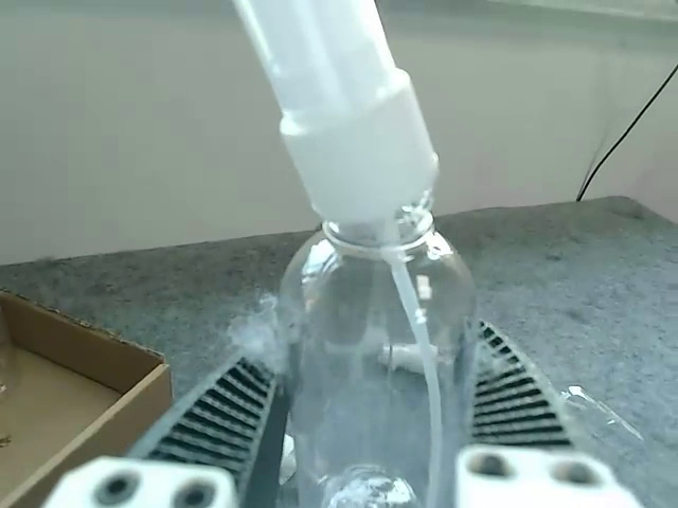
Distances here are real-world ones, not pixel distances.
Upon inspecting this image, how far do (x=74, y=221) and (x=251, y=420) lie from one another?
0.409m

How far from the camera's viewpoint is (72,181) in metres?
0.417

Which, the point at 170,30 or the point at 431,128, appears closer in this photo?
the point at 170,30

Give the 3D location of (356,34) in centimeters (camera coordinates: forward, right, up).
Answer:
(7.0, 0.3, 3.2)

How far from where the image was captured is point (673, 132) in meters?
0.680

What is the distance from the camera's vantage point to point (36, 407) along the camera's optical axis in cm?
29.4

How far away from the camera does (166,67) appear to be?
404 mm

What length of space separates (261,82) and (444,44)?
0.633ft

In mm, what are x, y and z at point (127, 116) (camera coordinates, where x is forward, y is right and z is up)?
(410, -180, 116)

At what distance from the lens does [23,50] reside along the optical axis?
1.186 feet

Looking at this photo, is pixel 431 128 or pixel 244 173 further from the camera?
pixel 431 128

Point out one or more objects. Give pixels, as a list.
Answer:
- bottle [366, 338]

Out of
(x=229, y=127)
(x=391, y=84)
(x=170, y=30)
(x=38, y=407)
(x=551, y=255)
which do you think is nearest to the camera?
(x=391, y=84)

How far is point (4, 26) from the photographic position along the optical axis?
1.149 feet

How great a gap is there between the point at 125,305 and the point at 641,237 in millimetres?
573

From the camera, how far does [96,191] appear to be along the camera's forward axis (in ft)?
1.405

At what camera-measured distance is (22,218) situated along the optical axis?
415 millimetres

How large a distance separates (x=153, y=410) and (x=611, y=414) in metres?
0.290
